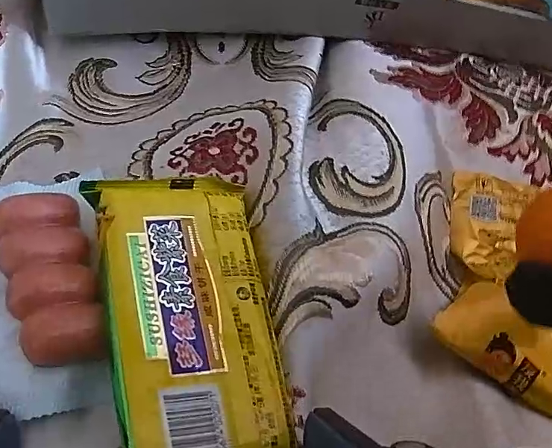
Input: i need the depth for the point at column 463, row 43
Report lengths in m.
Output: 0.299
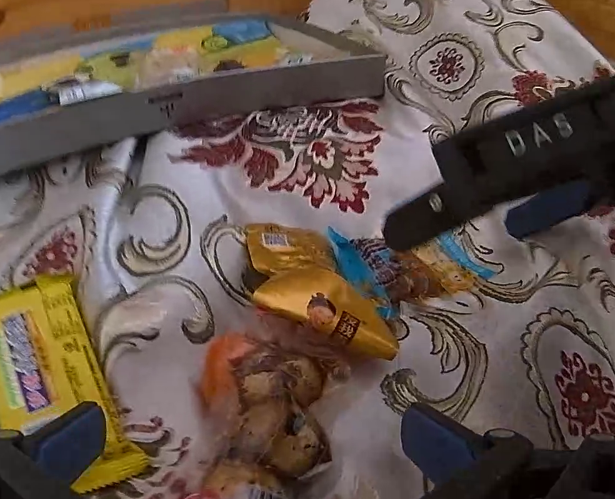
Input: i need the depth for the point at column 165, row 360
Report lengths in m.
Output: 0.200
